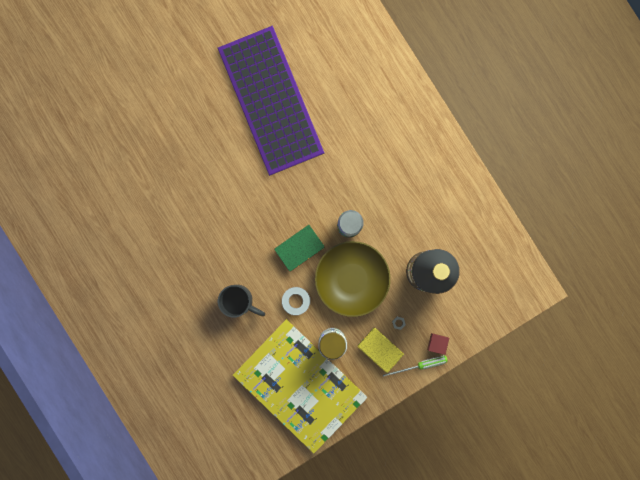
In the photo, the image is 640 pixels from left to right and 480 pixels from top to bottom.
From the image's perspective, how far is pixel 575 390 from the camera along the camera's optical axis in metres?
3.304

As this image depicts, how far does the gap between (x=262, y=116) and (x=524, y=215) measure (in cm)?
121.6

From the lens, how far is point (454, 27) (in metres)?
3.336

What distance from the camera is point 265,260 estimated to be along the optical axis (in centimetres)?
238.5

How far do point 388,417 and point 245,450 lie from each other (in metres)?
1.003

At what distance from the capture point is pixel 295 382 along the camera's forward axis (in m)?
2.355

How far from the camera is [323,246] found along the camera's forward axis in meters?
2.356

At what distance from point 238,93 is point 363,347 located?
0.612m

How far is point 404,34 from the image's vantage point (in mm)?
3336

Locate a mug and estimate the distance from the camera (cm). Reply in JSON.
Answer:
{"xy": [237, 301], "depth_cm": 237.9}

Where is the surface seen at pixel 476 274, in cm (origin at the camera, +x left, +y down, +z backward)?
(-34.0, 7.5, -238.2)

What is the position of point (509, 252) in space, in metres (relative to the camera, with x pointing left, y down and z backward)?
(-0.412, 0.027, -2.383)

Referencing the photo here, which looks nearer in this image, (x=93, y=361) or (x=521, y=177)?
(x=93, y=361)

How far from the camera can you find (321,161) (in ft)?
7.843

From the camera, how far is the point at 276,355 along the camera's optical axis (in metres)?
2.356

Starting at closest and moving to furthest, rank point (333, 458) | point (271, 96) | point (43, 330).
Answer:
point (43, 330) → point (271, 96) → point (333, 458)

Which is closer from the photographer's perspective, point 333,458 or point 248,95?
point 248,95

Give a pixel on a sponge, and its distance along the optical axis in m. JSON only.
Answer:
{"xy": [299, 248], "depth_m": 2.356}

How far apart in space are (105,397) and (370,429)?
1.144 meters
